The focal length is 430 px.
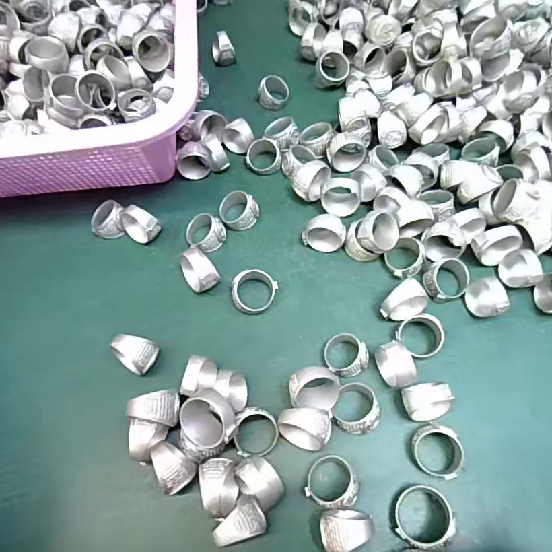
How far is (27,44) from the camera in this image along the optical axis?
295 mm

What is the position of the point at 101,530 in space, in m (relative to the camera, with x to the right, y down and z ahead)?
(-0.090, 0.130, 0.219)

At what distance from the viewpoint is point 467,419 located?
23.3 cm

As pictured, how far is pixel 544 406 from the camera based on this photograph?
23.4 cm

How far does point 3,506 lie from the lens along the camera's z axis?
225 millimetres

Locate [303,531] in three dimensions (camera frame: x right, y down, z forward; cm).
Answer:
(1.4, 12.8, 21.4)

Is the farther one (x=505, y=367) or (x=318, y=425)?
(x=505, y=367)

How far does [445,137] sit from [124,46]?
0.240m

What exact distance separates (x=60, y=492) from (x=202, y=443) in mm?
84

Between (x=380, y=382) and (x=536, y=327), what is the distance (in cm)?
10.1

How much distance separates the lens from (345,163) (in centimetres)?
30.6

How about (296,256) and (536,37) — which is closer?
(296,256)

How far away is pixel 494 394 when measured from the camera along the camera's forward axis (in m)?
0.239

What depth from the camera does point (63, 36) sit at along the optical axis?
303mm

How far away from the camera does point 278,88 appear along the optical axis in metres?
0.340

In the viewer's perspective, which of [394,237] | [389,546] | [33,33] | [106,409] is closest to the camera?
[389,546]

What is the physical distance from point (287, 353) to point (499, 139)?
21.4cm

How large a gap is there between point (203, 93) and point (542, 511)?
354 mm

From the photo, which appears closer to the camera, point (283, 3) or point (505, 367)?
point (505, 367)

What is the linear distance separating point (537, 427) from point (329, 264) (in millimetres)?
147

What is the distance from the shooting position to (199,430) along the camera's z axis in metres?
0.222

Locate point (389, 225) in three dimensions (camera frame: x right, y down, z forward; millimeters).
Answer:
(71, -32, 269)

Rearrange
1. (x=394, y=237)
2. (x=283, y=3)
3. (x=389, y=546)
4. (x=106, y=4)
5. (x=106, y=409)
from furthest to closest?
1. (x=283, y=3)
2. (x=106, y=4)
3. (x=394, y=237)
4. (x=106, y=409)
5. (x=389, y=546)
